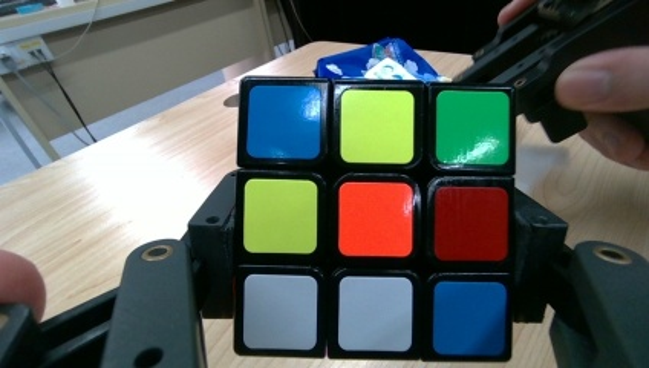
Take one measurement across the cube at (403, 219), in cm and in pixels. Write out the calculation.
Actual size ~ 5.8 cm
Opposite edges: (233, 215), (511, 222)
Size in pixels = sqrt((511 - 233)**2 + (222 - 215)**2) = 278 px
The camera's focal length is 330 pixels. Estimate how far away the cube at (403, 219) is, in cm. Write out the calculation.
Distance = focal length * actual size / size in pixels = 330 * 5.8 / 278 = 6.9 cm
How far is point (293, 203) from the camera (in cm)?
7.0
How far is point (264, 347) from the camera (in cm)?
7.2
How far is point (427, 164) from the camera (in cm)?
7.0
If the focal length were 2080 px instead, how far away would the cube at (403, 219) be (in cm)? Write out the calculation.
Distance = focal length * actual size / size in pixels = 2080 * 5.8 / 278 = 43.4 cm
